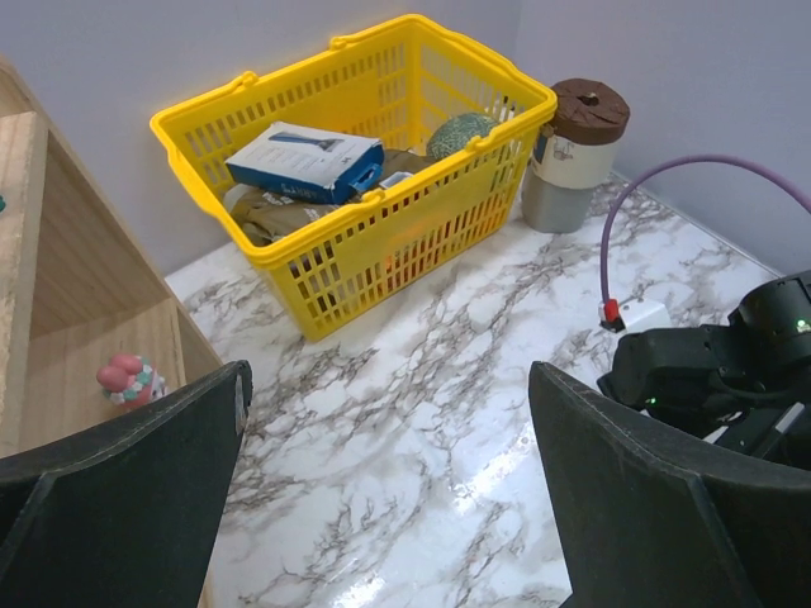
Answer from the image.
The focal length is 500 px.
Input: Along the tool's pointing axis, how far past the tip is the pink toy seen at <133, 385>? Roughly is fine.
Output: roughly 12 centimetres
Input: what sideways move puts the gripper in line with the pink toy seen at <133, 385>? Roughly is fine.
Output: left by 21 centimetres
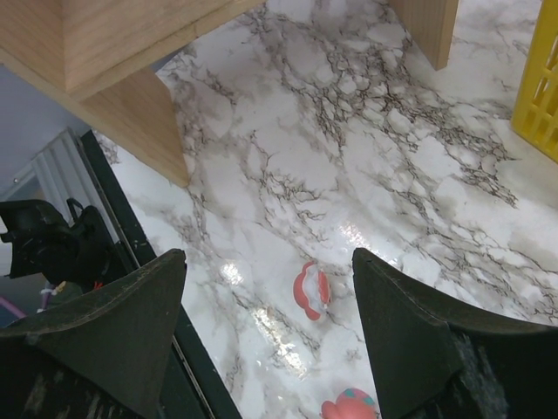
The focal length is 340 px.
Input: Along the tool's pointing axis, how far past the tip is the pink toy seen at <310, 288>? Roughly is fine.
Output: roughly 8 centimetres
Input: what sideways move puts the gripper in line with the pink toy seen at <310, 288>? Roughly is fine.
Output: right by 4 centimetres
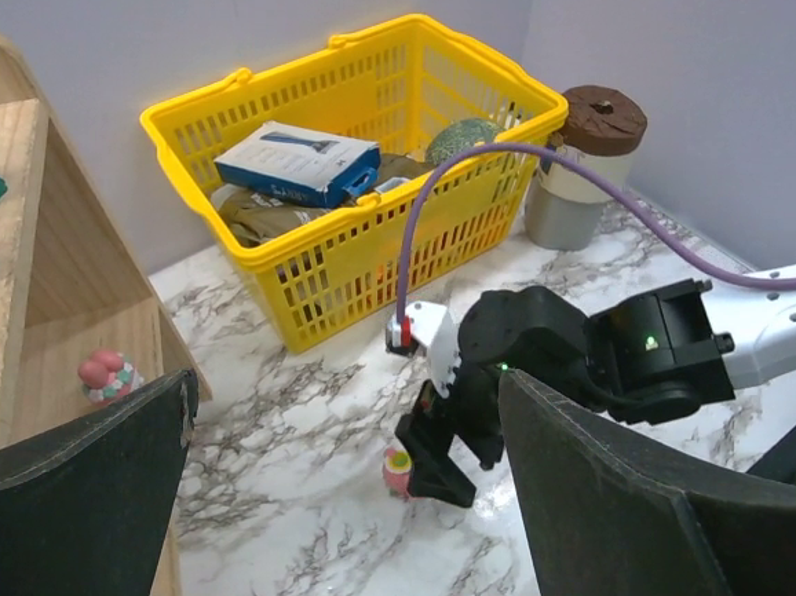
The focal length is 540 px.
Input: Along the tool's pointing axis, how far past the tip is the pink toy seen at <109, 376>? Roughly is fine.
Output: roughly 15 centimetres
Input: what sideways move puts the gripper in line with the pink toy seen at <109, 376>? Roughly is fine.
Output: left by 19 centimetres
